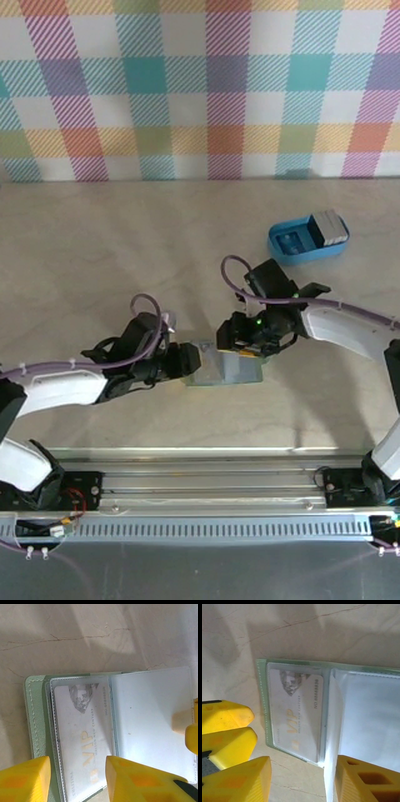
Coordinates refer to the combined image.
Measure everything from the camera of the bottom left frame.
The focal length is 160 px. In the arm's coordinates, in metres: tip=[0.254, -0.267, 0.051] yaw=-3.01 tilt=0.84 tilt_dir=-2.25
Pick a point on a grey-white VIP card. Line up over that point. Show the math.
Grey-white VIP card: at (79, 728)
Spot straight below the gripper: (57, 757)
Offset right in the picture: about 0.018 m
Offset up in the picture: about 0.019 m
Picture right, in the arm's axes = (cos(yaw), sin(yaw)) = (cos(-3.01), sin(-3.01)) = (-0.991, -0.131)
Picture up, in the arm's axes = (-sin(yaw), cos(yaw)) = (0.131, -0.991)
Move = offset right * picture right + offset up * picture up = 0.018 * (-0.991, -0.131) + 0.019 * (0.131, -0.991) = (-0.015, -0.021) m
New position = tip + move = (0.254, -0.267) + (-0.015, -0.021) = (0.239, -0.288) m
Distance to move = sqrt((-0.015)^2 + (-0.021)^2) = 0.026 m
Lined up before moving (within 0.02 m)? 0.026 >= 0.02, so no
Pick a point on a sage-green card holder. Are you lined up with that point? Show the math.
Sage-green card holder: at (35, 719)
Spot straight below the gripper: (57, 757)
Offset right in the picture: about -0.016 m
Offset up in the picture: about 0.025 m
Picture right, in the arm's axes = (cos(yaw), sin(yaw)) = (cos(-3.01), sin(-3.01)) = (-0.991, -0.131)
Picture up, in the arm's axes = (-sin(yaw), cos(yaw)) = (0.131, -0.991)
Move = offset right * picture right + offset up * picture up = -0.016 * (-0.991, -0.131) + 0.025 * (0.131, -0.991) = (0.019, -0.023) m
New position = tip + move = (0.254, -0.267) + (0.019, -0.023) = (0.273, -0.290) m
Distance to move = sqrt(0.019^2 + (-0.023)^2) = 0.030 m
Lined up (within 0.02 m)? 0.030 >= 0.02, so no
